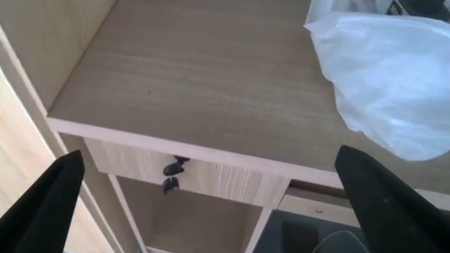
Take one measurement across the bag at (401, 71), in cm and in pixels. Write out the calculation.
Real size ≈ 13.9 cm
Edges: (401, 16), (401, 157)
Apparent size = 157 − 16 = 141 px
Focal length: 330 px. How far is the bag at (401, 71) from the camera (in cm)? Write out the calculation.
Distance from the camera = focal length × real size / apparent size = 330 × 13.9 / 141 = 32.5 cm
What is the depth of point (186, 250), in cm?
94.0
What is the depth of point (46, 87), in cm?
41.5
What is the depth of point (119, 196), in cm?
66.4
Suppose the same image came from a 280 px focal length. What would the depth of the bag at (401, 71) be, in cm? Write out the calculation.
Distance from the camera = focal length × real size / apparent size = 280 × 13.9 / 141 = 27.6 cm
